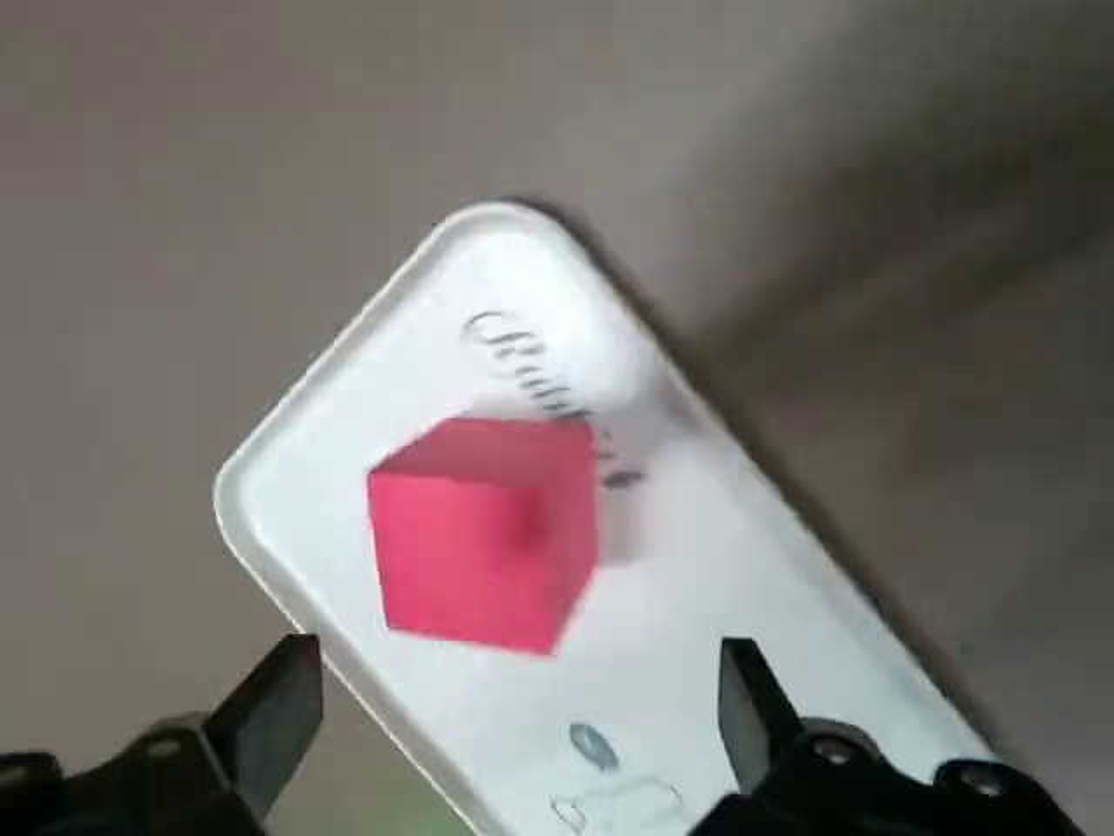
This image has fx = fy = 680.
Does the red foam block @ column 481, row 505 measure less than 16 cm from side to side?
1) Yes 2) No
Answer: 1)
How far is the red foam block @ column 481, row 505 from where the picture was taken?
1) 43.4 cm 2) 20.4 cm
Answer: 2)
